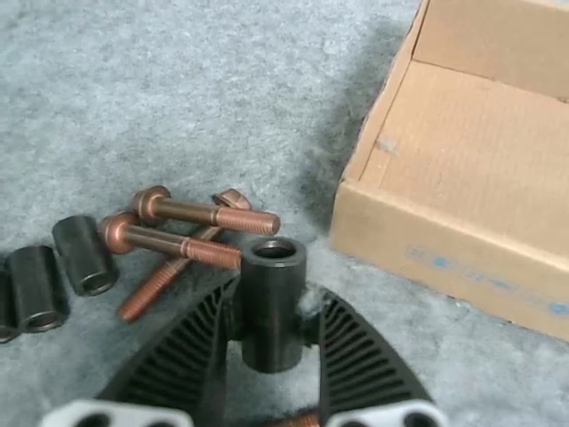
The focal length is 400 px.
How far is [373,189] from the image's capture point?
0.144 m

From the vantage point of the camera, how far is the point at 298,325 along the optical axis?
4.61 inches

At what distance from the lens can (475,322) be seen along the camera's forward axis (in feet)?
0.559

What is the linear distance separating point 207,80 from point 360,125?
9.9cm

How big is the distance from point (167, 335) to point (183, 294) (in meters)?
0.086

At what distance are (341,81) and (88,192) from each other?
0.520 feet

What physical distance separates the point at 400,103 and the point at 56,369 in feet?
0.712

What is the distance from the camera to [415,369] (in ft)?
0.529

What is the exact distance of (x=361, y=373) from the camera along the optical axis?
9.0cm

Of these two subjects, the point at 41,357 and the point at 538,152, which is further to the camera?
the point at 538,152

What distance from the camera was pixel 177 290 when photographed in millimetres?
179

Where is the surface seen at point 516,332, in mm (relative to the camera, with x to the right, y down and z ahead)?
(93, 49, 168)

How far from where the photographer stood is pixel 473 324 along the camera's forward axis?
0.170m

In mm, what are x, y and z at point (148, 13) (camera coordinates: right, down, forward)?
(-103, -142, 284)

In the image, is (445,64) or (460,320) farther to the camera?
(445,64)

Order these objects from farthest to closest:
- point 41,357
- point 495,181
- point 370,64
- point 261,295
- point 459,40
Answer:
point 370,64 → point 459,40 → point 495,181 → point 41,357 → point 261,295

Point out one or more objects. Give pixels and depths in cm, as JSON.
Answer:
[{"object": "black sleeve", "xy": [271, 298], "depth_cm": 11.1}, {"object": "cardboard box", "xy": [471, 178], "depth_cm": 20.9}]

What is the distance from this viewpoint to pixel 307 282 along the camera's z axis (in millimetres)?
120
